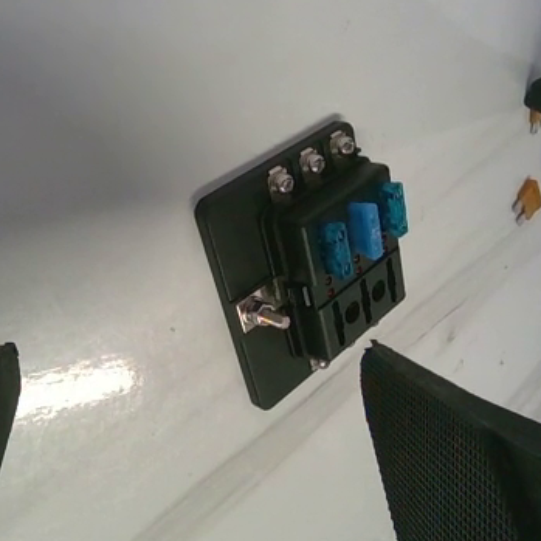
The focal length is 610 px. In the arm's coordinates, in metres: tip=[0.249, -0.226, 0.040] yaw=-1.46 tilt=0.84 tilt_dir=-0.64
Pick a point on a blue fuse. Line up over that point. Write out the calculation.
Blue fuse: pixel (363, 214)
Going straight down, the gripper lands at: (100, 315)
Gap right in the image ≈ 0.083 m
Gap up in the image ≈ 0.024 m
Image right, in the arm's axes = (cos(yaw), sin(yaw)) = (cos(-1.46), sin(-1.46)) = (0.111, -0.994)
Image up, in the arm's axes = (-sin(yaw), cos(yaw)) = (0.994, 0.111)
Move = gap right × image right + gap up × image up = 0.083 × (0.111, -0.994) + 0.024 × (0.994, 0.111) = (0.033, -0.080) m
New position = tip + move = (0.249, -0.226) + (0.033, -0.080) = (0.282, -0.306) m
Distance to move = √(0.033² + (-0.080)²) = 0.087 m
Already lined up (within 0.02 m)? 0.087 ≥ 0.02, so no
